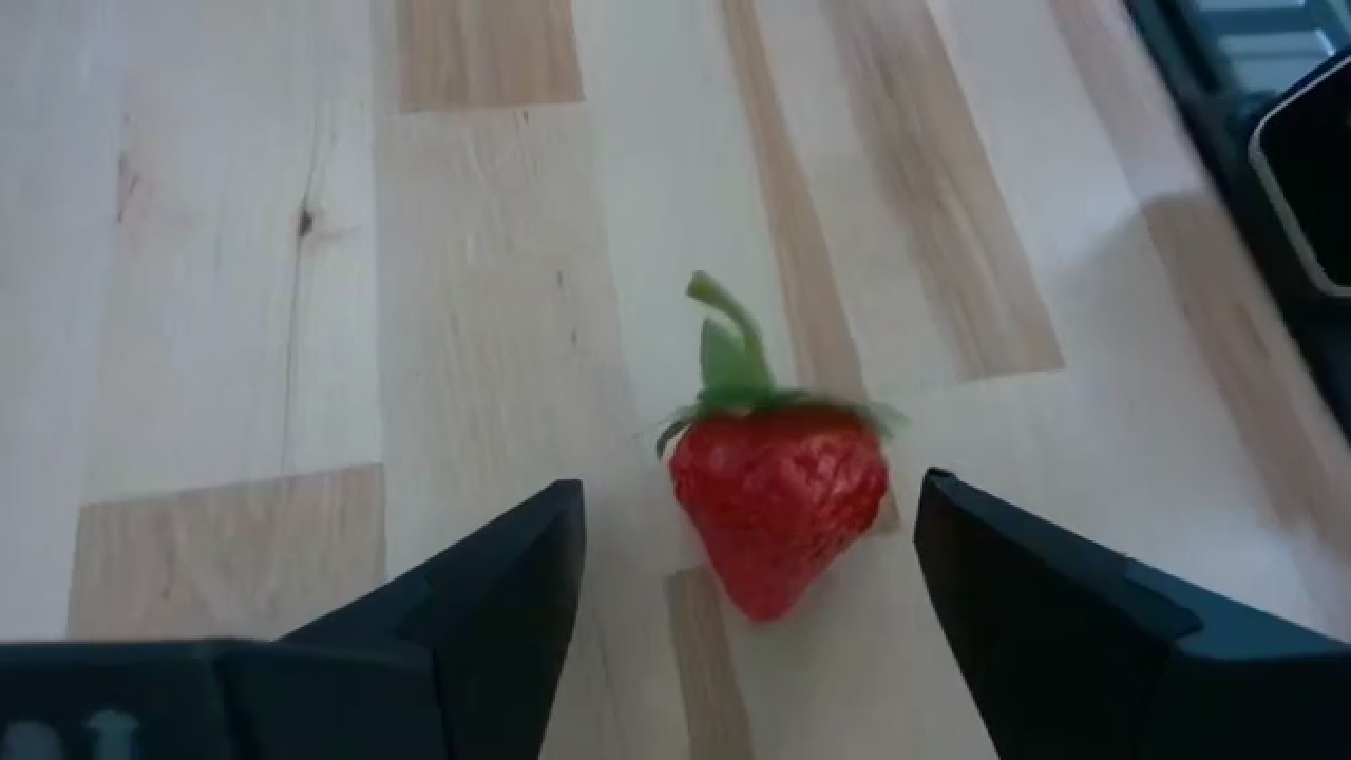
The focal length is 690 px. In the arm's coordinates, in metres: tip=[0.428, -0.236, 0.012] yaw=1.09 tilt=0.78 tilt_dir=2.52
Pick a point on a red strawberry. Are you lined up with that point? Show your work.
Red strawberry: pixel (779, 497)
Spot straight below the gripper: (745, 507)
Offset right in the picture ≈ 0.002 m
Offset up in the picture ≈ -0.001 m
Picture right, in the arm's axes = (cos(yaw), sin(yaw)) = (cos(1.09), sin(1.09)) = (0.462, 0.887)
Picture up, in the arm's axes = (-sin(yaw), cos(yaw)) = (-0.887, 0.462)
Move = offset right × picture right + offset up × picture up = 0.002 × (0.462, 0.887) + (-0.001) × (-0.887, 0.462) = (0.002, 0.001) m
New position = tip + move = (0.428, -0.236) + (0.002, 0.001) = (0.430, -0.235) m
Distance to move = √(0.002² + 0.001²) = 0.002 m
Lined up (within 0.02 m)? 0.002 < 0.02, so yes
